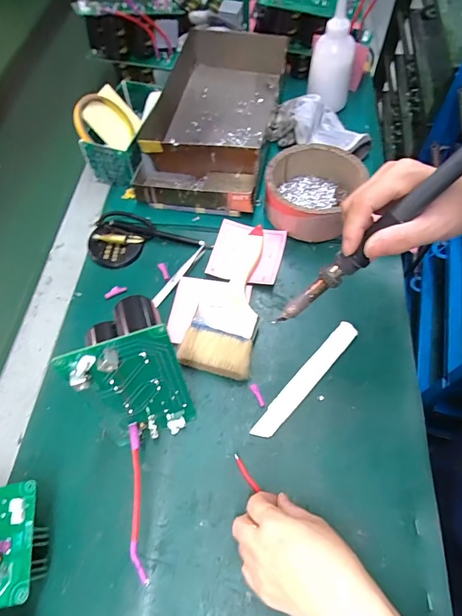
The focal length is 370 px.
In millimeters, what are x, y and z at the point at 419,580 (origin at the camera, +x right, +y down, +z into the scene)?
(154, 223, 305)

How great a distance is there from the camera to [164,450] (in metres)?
0.364

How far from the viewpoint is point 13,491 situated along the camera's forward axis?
0.985 ft

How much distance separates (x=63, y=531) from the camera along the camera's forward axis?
332 mm

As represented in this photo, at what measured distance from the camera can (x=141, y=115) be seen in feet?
1.840

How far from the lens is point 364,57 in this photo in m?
0.616

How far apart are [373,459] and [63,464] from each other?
0.968ft

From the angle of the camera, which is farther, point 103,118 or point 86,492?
point 103,118

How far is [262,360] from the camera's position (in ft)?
1.326

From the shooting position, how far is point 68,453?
1.188 ft

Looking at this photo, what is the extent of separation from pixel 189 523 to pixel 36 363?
0.755 feet

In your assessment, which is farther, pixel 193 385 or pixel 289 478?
pixel 193 385

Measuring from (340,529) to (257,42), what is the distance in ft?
2.212

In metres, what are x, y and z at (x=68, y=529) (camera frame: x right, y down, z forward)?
(-0.145, 0.198, 0.333)

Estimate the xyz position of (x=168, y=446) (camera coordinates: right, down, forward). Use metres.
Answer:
(-0.061, 0.135, 0.366)

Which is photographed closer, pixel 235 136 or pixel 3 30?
pixel 235 136

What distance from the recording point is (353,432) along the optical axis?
36.5 cm

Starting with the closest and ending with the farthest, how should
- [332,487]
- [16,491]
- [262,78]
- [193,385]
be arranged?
[16,491], [332,487], [193,385], [262,78]

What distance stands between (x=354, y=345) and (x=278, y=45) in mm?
496

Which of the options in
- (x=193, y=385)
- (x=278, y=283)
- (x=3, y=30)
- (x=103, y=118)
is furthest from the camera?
(x=3, y=30)

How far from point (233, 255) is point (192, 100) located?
0.302m

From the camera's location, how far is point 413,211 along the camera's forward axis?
24.4 cm

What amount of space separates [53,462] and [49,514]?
0.044 meters
